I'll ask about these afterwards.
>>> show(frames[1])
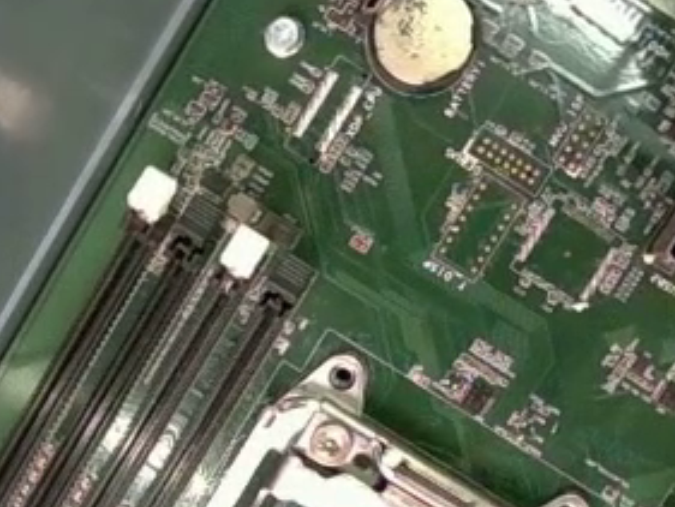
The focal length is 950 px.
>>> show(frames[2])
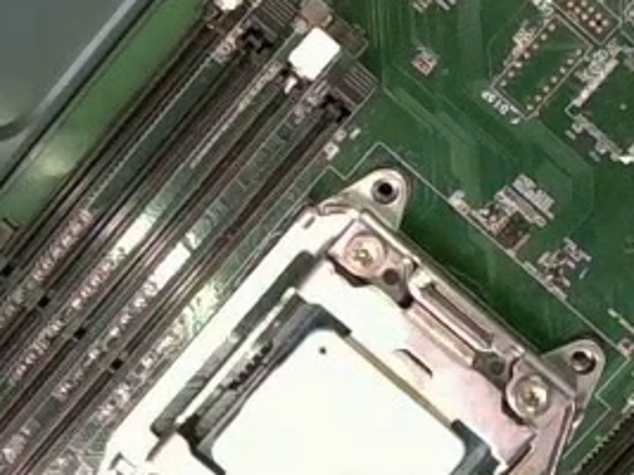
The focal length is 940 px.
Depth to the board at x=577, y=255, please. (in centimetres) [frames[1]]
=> 19.6
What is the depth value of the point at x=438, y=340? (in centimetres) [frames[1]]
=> 19.6
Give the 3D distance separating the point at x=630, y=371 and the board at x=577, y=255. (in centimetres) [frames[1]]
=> 2.6
